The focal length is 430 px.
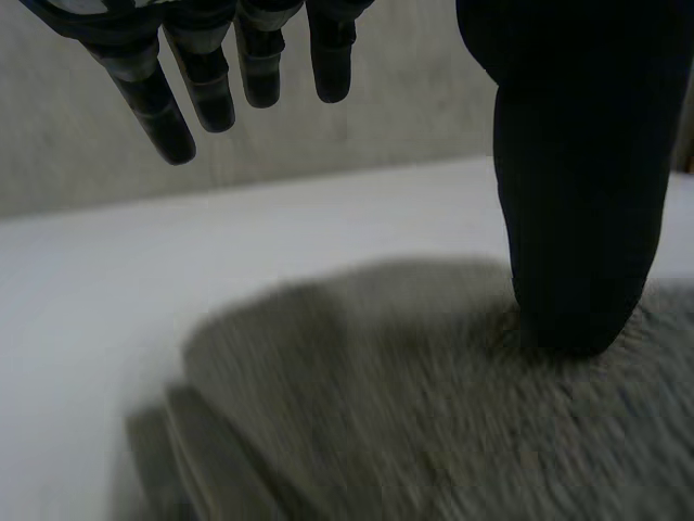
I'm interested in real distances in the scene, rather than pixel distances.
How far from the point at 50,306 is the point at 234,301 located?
15.3cm

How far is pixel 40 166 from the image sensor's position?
0.56m

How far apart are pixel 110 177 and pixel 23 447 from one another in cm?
48.2

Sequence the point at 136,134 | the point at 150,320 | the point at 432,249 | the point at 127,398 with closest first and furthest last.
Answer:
the point at 127,398
the point at 150,320
the point at 432,249
the point at 136,134

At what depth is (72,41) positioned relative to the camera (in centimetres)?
53.0

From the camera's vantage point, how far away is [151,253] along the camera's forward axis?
433 millimetres

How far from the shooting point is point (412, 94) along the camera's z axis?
74.6cm

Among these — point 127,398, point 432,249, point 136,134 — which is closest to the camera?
point 127,398

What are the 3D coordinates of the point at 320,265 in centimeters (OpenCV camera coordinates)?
(-2.4, 0.1, 37.5)

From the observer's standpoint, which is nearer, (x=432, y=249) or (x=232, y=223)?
(x=432, y=249)

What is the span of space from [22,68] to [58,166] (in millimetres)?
120

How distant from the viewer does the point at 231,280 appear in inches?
14.16

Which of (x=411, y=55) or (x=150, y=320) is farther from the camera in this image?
(x=411, y=55)

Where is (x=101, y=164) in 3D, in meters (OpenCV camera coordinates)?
(-0.344, -0.139, 0.590)

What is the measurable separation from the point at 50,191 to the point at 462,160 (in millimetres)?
689

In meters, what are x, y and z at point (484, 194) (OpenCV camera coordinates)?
(0.184, -0.094, 0.575)

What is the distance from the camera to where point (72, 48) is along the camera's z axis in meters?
0.53

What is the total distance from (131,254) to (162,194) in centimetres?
23.0

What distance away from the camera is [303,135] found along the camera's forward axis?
69.2 cm

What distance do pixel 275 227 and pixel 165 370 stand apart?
256 millimetres

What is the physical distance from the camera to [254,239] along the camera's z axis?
45.0 cm

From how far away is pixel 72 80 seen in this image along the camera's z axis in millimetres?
544

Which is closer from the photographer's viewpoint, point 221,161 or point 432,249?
point 432,249
